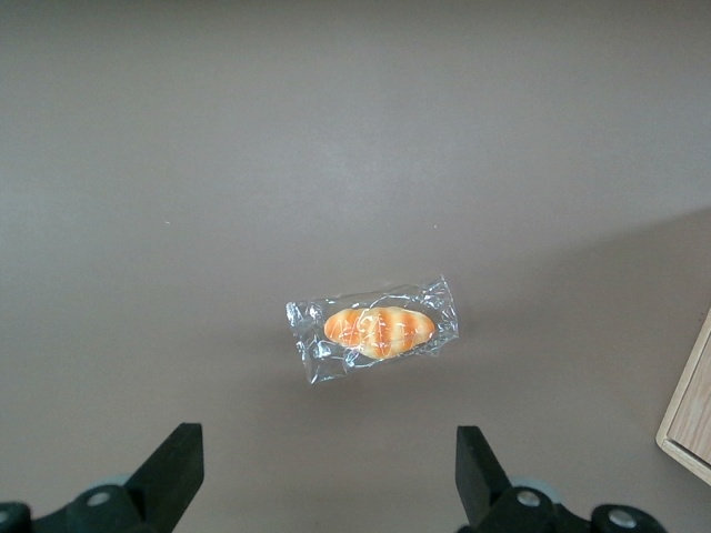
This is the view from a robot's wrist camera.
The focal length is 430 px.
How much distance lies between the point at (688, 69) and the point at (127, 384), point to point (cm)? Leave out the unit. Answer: 79.1
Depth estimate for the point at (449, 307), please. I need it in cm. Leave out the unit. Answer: 53.5
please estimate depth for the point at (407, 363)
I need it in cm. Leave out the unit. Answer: 54.5
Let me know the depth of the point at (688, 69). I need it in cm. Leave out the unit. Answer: 50.4
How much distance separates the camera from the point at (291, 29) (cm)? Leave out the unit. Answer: 50.9
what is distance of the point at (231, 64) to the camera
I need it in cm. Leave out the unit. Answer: 51.5
